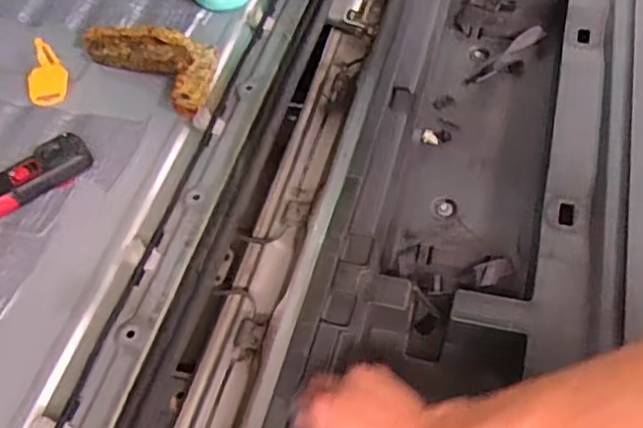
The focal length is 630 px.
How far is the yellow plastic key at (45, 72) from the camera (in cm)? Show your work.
Opposite edges: (47, 43), (35, 105)
True size ≈ 7.7 cm
Apparent size = √((47 - 35)² + (105 - 43)²) = 63 px
Distance from the camera = focal length · true size / apparent size = 630 · 7.7 / 63 = 77.0 cm
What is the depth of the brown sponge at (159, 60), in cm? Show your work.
Opposite edges: (84, 32), (211, 89)
True size ≈ 17.2 cm
Apparent size = √((211 - 84)² + (89 - 32)²) = 139 px
Distance from the camera = focal length · true size / apparent size = 630 · 17.2 / 139 = 78.0 cm
